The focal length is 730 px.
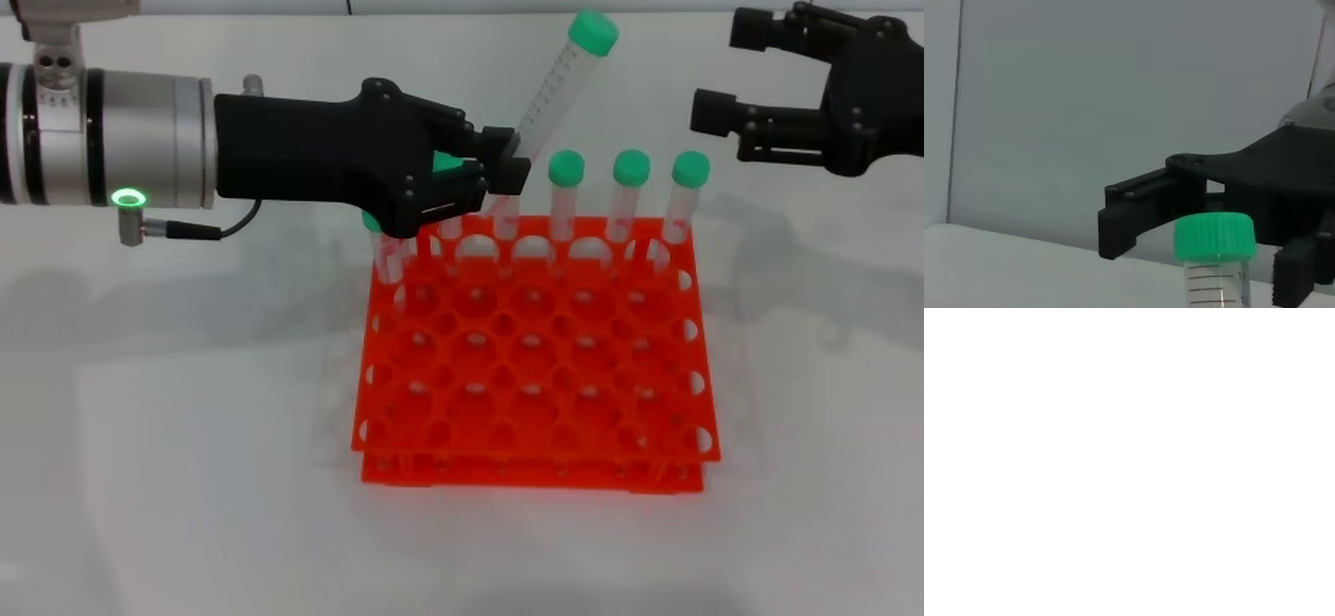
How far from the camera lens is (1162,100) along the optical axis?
0.793m

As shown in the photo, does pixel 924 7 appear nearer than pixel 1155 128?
Yes

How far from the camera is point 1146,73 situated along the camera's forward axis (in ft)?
2.587

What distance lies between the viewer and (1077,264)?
79.0 cm

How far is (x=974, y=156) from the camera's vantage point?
2.749 feet

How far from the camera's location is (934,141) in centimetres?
78.3

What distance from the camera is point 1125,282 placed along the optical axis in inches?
30.06

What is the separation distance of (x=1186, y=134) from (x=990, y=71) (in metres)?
0.229

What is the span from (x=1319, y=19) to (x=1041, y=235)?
0.380 meters

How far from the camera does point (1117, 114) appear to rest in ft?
2.636

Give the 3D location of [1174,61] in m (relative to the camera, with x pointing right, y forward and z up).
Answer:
(0.047, 0.782, 0.098)

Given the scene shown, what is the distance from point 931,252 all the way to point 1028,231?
132 mm

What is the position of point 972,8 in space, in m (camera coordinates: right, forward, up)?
(-0.173, 0.797, 0.161)

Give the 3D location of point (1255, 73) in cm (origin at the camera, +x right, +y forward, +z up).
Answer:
(12.8, 77.5, 8.3)

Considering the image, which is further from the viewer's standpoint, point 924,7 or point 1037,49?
point 1037,49

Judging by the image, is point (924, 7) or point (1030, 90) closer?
point (924, 7)

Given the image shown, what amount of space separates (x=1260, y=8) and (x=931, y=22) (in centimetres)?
33.0

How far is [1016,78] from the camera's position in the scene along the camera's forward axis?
0.809m

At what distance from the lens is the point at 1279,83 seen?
2.541 ft

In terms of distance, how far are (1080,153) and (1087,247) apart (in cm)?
11.3

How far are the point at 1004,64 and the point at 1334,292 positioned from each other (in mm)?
444
